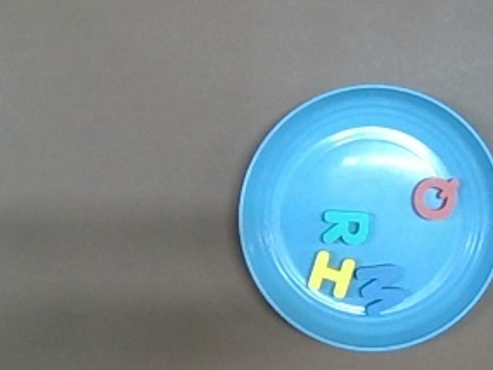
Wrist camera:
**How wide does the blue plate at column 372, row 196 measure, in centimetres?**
19.6

